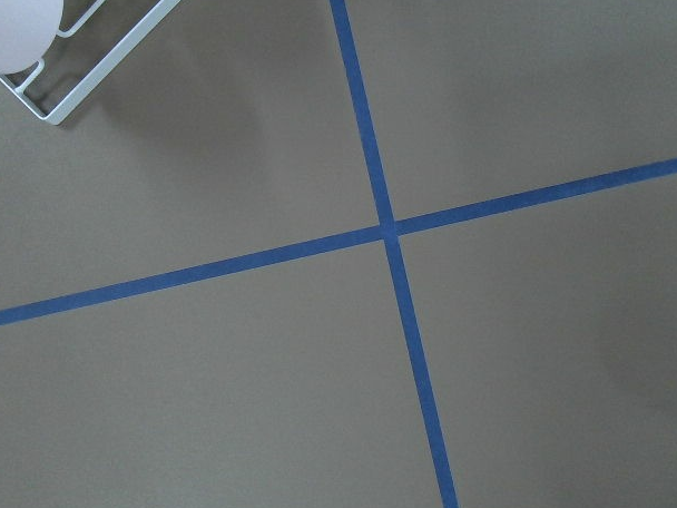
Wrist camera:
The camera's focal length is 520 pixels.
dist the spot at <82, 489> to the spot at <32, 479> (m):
0.036
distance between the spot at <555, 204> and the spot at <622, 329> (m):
0.095
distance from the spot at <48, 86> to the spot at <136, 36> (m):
0.070
